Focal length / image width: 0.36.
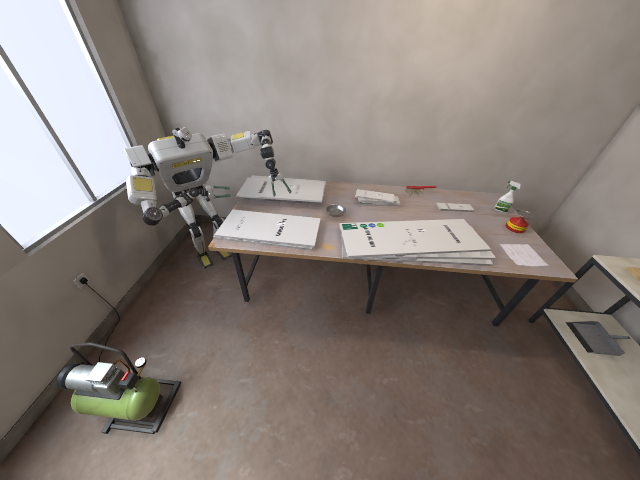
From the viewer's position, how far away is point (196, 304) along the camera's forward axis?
7.365ft

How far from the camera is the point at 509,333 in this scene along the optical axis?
2119 millimetres

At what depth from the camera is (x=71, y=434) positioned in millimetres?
1515

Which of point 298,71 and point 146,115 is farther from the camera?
point 146,115

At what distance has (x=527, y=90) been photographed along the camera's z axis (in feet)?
6.565

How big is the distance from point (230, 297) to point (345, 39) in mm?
2334

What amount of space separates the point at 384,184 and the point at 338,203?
2.351 ft

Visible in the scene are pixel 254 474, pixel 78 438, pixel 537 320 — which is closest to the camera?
pixel 254 474

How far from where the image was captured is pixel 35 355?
1.543 m

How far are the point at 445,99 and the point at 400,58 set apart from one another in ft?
1.663

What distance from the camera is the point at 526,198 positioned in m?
2.585

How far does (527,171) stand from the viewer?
240.8cm

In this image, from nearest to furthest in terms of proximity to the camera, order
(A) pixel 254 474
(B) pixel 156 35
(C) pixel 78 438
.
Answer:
(A) pixel 254 474 → (C) pixel 78 438 → (B) pixel 156 35

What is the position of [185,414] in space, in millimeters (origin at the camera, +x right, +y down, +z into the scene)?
(-866, 1123, 1610)

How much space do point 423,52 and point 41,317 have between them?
3.188 metres

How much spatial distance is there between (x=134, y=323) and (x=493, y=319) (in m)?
3.088

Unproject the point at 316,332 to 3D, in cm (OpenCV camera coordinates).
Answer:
(-2.9, 76.6, 207.3)

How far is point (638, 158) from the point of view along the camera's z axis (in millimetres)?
1964

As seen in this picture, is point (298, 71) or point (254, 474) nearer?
point (254, 474)

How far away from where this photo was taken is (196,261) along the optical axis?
265.2 centimetres

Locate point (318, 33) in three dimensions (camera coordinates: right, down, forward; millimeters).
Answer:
(-11, -1566, 1897)

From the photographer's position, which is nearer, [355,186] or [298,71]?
[298,71]

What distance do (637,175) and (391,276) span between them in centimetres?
205.6
